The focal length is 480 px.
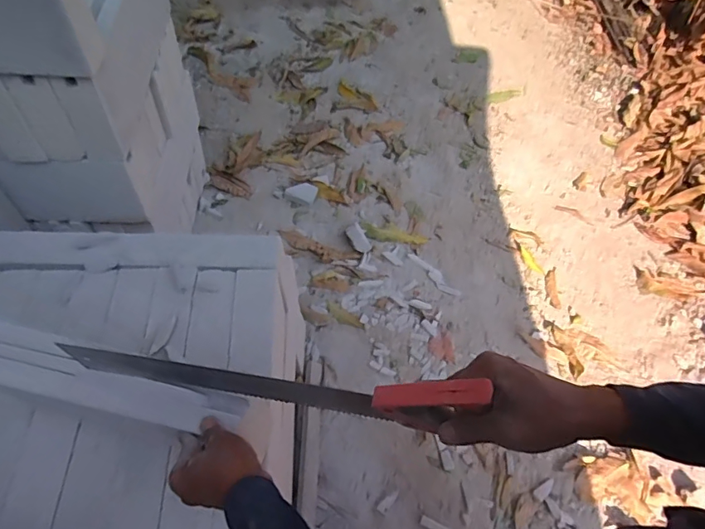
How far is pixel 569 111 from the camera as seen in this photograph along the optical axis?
2.07 m

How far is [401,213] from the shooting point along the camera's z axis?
1729mm

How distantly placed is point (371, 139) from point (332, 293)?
0.81 m

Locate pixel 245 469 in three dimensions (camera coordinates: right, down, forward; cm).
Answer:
(-10.3, 19.8, 45.8)

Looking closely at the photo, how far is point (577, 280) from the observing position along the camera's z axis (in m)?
1.65

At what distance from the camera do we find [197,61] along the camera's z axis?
7.597ft

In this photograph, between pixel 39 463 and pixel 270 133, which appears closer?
pixel 39 463

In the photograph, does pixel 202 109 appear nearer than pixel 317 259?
No

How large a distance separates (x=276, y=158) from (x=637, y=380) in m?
1.48

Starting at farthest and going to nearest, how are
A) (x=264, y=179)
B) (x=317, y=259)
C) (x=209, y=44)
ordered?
(x=209, y=44) → (x=264, y=179) → (x=317, y=259)

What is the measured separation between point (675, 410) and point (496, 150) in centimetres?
177.4

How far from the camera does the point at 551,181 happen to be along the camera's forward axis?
188.2 centimetres

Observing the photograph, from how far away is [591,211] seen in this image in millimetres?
1804

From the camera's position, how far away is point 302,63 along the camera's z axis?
232.3cm

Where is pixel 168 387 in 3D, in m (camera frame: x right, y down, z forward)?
(-0.222, 0.149, 0.574)

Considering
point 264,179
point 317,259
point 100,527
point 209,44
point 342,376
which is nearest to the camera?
point 100,527

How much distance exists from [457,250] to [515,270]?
8.52 inches

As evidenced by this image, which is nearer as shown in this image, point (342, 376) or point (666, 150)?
point (342, 376)

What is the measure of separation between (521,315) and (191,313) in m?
1.11

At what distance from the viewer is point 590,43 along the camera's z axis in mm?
2241

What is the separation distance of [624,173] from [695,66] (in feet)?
2.15

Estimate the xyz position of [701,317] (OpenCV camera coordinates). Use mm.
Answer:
(1130, 173, 1540)

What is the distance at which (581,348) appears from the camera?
151.3cm
